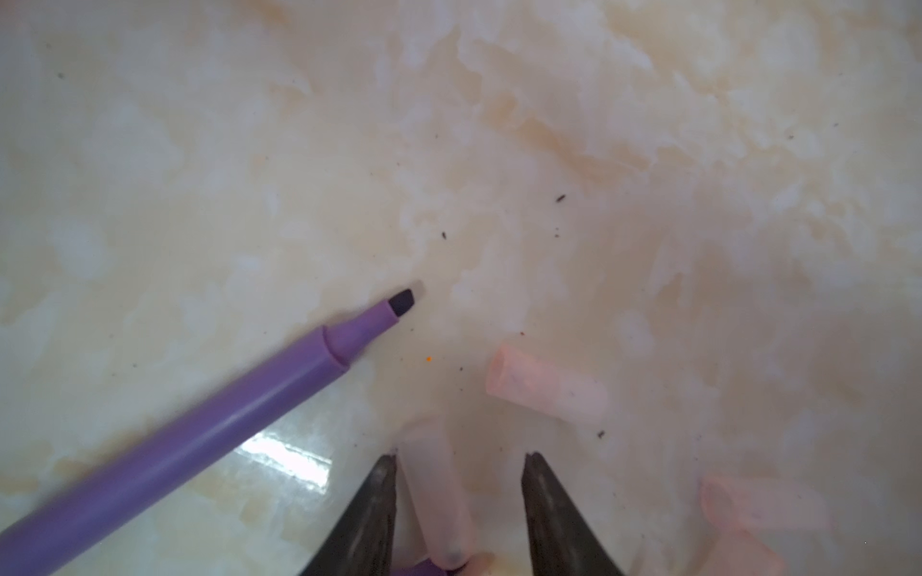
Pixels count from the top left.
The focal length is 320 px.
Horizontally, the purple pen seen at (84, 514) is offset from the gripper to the left.
